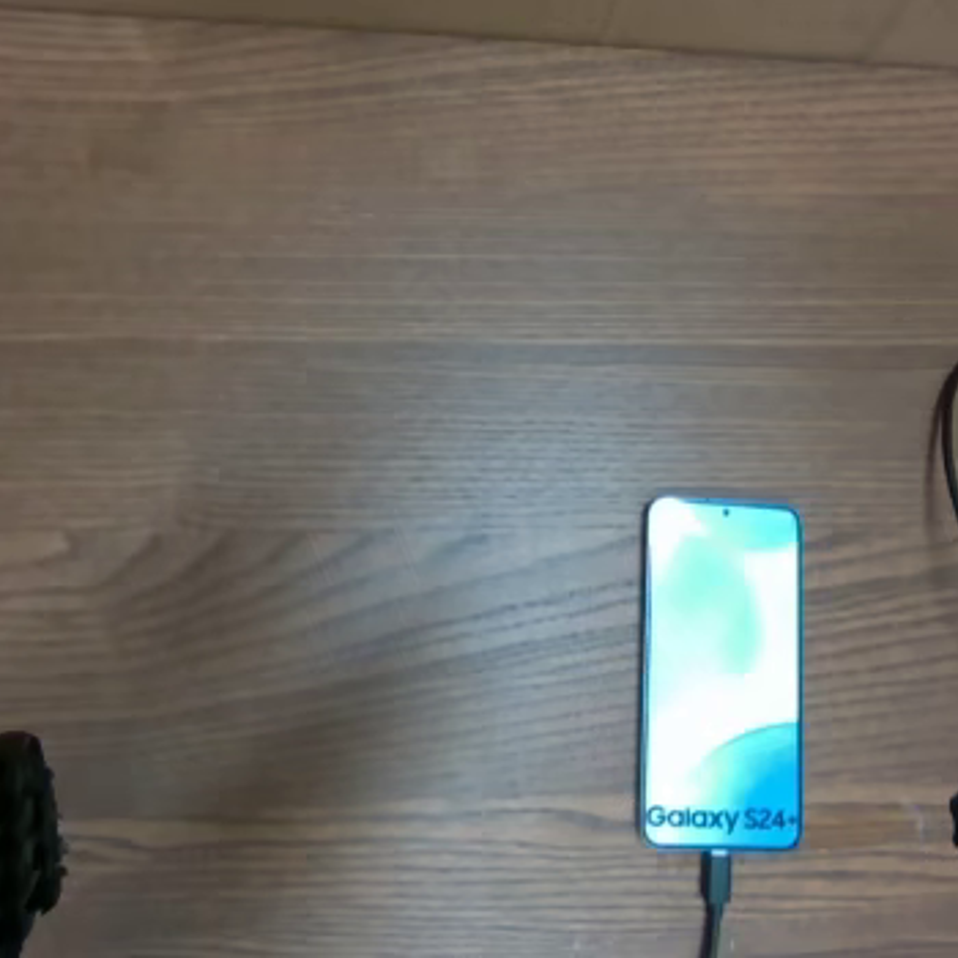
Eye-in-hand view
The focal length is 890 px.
* **range to the phone at <721, 669> from gripper tips (cm):** 34
